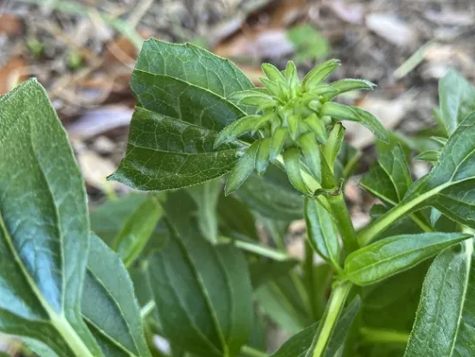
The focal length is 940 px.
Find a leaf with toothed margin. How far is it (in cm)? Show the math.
Location: (180, 117)
Edges: (159, 190), (197, 48)
Size in pixels = sqrt((197 - 159)**2 + (190 - 48)**2) = 147 px
Physical size ~ 4.2 cm
Distance = focal length * physical size / size in pixels = 940 * 4.2 / 147 = 26.9 cm
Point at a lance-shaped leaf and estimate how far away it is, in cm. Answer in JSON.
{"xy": [125, 327], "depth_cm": 28.0}
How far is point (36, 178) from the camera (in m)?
0.24
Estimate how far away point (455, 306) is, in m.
0.26
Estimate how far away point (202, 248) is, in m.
0.34
